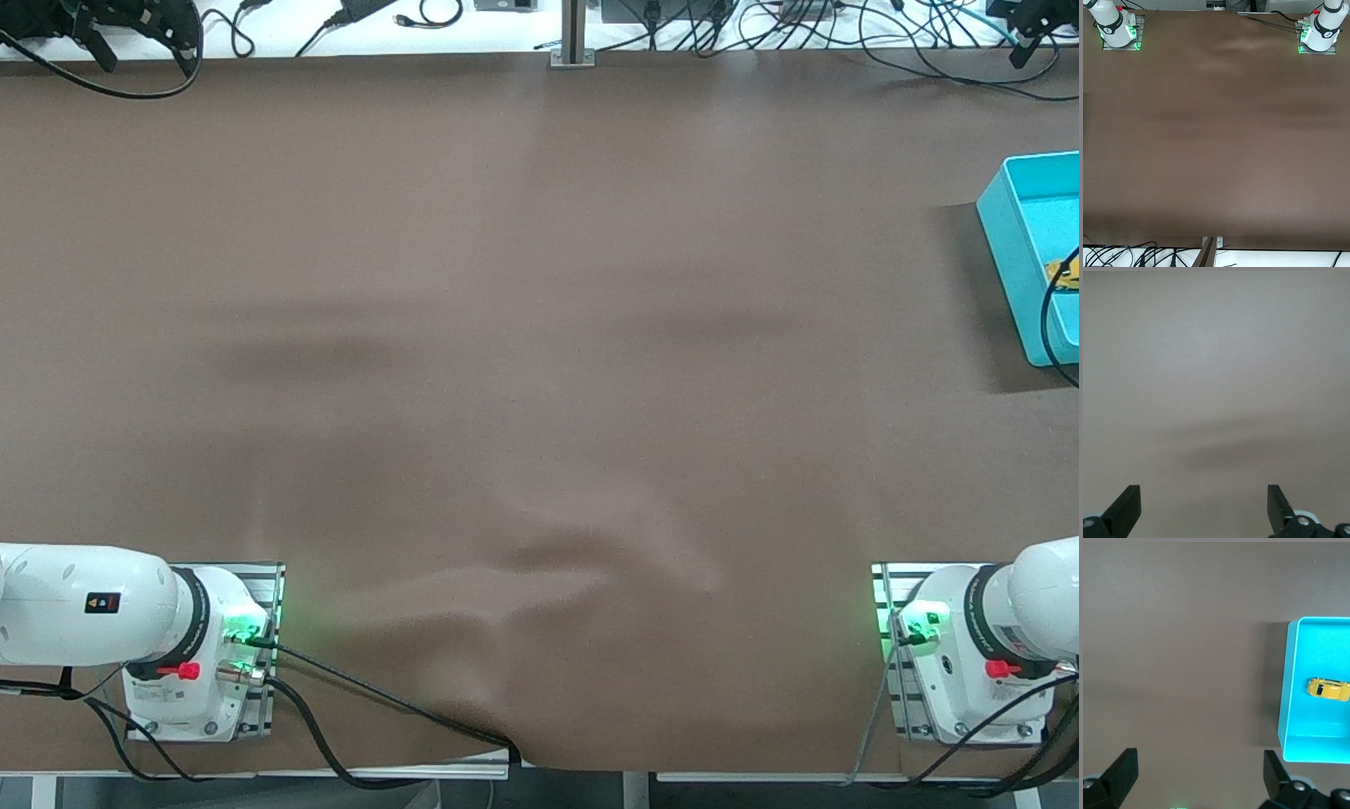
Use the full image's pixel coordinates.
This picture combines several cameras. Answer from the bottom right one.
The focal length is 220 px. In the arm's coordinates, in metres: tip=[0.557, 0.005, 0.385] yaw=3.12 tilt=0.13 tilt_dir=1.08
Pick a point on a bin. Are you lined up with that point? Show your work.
Bin: at (1288, 709)
Spot straight below the gripper: (1219, 664)
Error right in the image: about 0.146 m
Error up in the image: about -0.080 m
Image right, in the arm's axes = (cos(yaw), sin(yaw)) = (cos(3.12), sin(3.12)) = (-1.000, 0.022)
Image up, in the arm's axes = (-sin(yaw), cos(yaw)) = (-0.022, -1.000)
Move = error right * image right + error up * image up = 0.146 * (-1.000, 0.022) + (-0.080) * (-0.022, -1.000) = (-0.144, 0.083) m
Target = tip + move = (0.557, 0.005) + (-0.144, 0.083) = (0.413, 0.088) m
Length of the move = sqrt((-0.144)^2 + 0.083^2) = 0.166 m
Lined up (within 0.02 m)? 0.166 >= 0.02, so no
